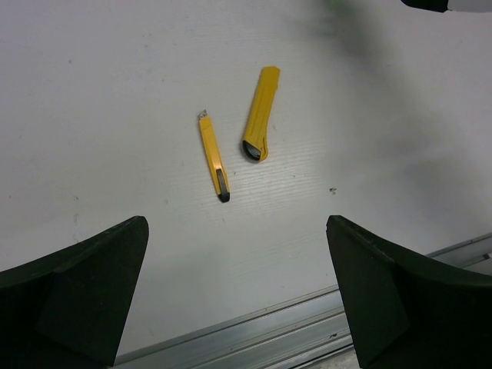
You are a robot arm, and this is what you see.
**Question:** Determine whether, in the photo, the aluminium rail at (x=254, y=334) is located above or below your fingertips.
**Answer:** below

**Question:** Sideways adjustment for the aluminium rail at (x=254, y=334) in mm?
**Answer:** right by 13

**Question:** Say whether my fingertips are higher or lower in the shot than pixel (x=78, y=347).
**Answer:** higher

